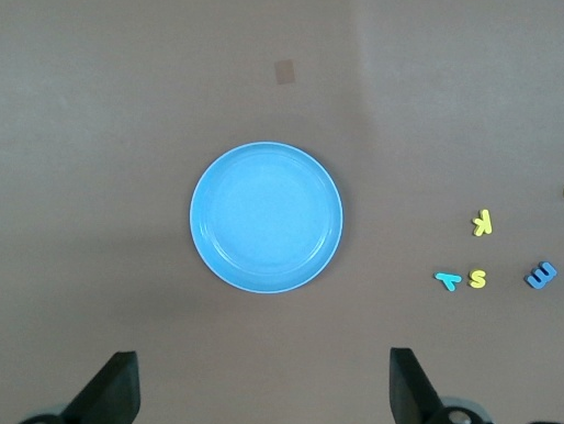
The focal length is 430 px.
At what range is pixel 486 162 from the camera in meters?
0.552

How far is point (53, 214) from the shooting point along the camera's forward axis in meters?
0.588

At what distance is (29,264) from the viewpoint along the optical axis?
60.0cm

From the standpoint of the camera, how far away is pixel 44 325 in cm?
61.2

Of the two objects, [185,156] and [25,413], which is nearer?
[185,156]

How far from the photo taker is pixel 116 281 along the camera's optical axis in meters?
0.598

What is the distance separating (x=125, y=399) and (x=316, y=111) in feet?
1.520

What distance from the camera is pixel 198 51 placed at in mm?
547

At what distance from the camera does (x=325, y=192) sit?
0.551m

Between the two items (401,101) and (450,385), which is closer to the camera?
(401,101)

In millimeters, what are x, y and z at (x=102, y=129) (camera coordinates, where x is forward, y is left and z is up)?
(568, 239, 111)

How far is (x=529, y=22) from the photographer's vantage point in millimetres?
524

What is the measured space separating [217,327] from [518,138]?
479 mm

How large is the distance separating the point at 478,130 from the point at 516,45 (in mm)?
116

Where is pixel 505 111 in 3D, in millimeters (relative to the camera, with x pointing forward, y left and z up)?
(541, -292, 131)

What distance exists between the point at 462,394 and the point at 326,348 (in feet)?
0.672

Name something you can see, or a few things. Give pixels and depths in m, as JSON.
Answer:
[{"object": "blue plate", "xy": [267, 218], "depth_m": 0.568}]
